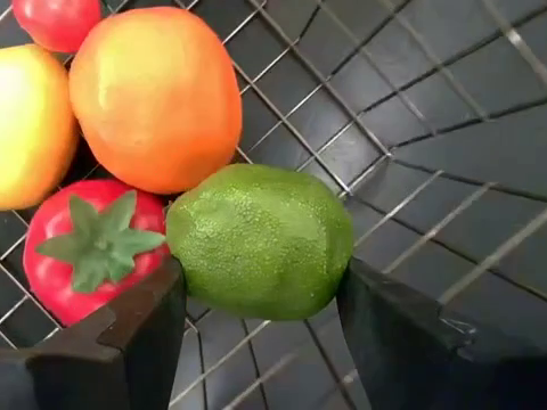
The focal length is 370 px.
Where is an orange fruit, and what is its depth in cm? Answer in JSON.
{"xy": [153, 85], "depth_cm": 13.2}
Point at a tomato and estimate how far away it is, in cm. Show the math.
Position in the image: (95, 249)
Endpoints: (29, 282), (156, 198)
Size in the image = √((156 - 29)² + (282 - 198)²) = 152 px
Real size ≈ 6.2 cm
Depth = focal length · real size / size in the image = 370 · 6.2 / 152 = 15.1 cm
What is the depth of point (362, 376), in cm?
8.8
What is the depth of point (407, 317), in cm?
6.9
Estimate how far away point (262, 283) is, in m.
0.098
